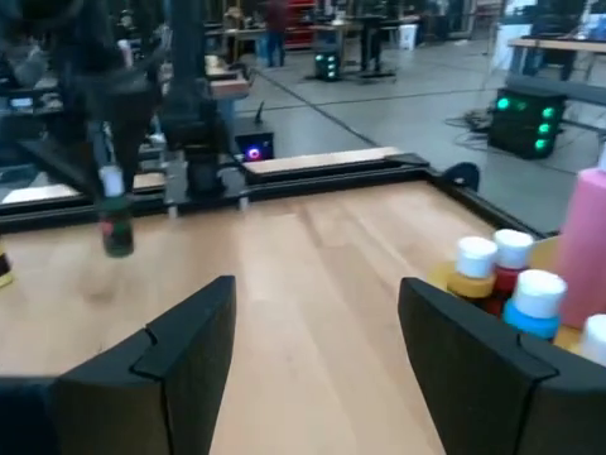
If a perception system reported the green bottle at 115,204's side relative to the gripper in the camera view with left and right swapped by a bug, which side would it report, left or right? right
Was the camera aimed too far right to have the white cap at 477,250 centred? no
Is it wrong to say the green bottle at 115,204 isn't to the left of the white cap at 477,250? yes
